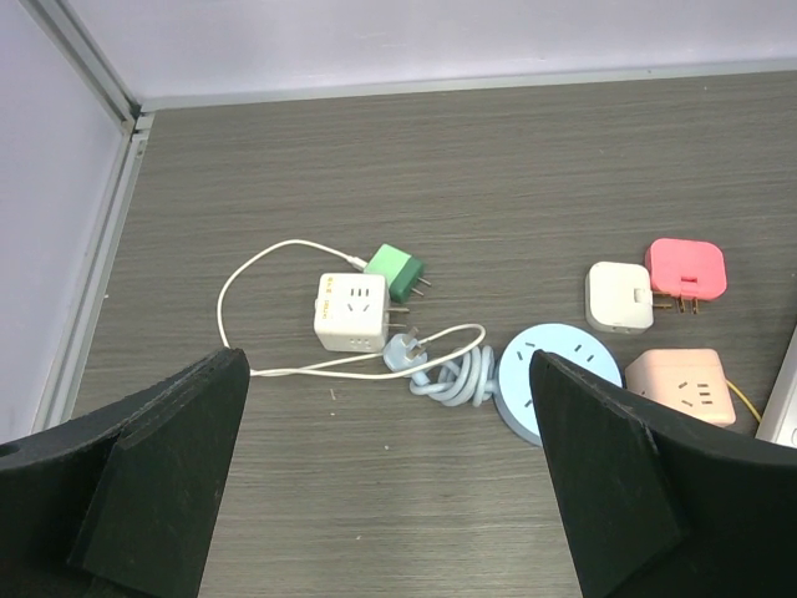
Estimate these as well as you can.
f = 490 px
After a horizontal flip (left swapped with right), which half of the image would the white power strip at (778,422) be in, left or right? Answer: left
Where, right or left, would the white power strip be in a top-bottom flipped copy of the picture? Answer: right
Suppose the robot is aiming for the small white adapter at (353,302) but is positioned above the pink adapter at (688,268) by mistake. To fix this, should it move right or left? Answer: left
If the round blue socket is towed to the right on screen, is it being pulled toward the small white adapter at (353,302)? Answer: no
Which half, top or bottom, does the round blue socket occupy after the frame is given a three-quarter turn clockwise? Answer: top
